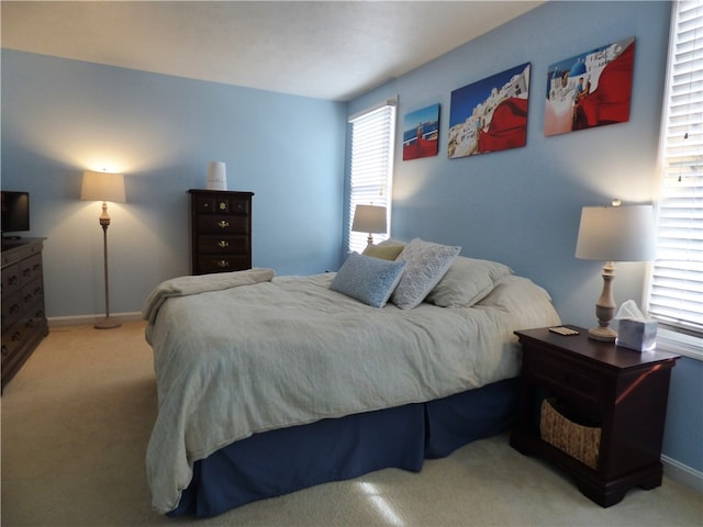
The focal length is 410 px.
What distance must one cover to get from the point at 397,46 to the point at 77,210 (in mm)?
3393

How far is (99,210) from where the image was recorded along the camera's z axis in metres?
4.13

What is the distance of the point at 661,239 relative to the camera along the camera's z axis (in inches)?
77.4

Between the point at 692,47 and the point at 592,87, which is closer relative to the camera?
the point at 692,47

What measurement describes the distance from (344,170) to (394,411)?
12.2ft

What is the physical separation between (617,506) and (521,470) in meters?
0.39

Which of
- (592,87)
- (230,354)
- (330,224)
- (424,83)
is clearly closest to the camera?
(230,354)

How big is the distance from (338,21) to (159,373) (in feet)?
8.47

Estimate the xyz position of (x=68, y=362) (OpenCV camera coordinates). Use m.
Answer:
(-2.17, 0.76, 3.13)

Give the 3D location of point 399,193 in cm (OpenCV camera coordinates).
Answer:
(47, -68, 400)

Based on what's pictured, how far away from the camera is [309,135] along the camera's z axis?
4.89 meters

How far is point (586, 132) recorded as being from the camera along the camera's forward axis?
91.8 inches

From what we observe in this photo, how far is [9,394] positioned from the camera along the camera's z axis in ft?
8.44

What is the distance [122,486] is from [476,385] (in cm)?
167

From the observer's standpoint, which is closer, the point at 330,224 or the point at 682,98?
the point at 682,98

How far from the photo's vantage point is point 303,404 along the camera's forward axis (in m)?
1.64

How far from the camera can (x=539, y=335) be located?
2.07 m

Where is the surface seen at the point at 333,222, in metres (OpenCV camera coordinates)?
(-0.23, -0.52, 5.16)

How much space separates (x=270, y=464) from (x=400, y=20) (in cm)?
287

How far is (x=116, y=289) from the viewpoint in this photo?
4250 millimetres

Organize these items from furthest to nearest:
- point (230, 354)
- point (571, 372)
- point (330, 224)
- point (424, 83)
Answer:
point (330, 224) → point (424, 83) → point (571, 372) → point (230, 354)

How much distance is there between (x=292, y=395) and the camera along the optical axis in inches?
64.0

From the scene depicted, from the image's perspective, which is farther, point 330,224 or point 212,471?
point 330,224
